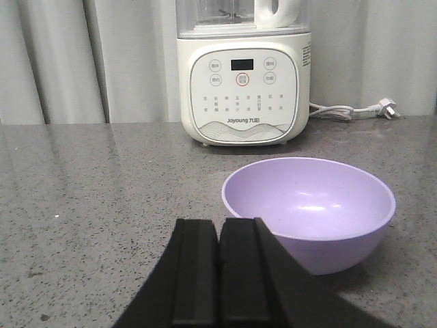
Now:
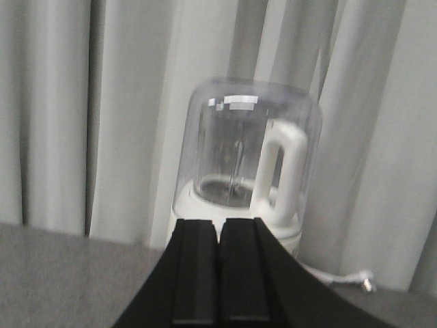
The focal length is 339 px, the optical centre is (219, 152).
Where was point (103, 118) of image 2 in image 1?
out of view
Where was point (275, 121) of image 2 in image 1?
out of view
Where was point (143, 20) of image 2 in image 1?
out of view
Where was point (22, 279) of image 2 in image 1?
[52, 151]
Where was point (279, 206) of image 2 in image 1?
[282, 4]
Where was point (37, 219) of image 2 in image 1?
[59, 119]
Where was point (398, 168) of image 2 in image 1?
out of view
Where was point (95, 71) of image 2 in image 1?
out of view
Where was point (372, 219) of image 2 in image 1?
[385, 44]
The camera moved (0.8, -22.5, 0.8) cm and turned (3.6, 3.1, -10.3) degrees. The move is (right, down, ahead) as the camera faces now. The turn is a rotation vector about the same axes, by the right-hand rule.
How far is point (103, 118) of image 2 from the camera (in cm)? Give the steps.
In image 1: out of view, so can't triangulate
Depth by eye ≈ 60.4 cm
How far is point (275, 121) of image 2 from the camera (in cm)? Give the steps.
In image 1: out of view, so can't triangulate
Depth by eye ≈ 46.0 cm
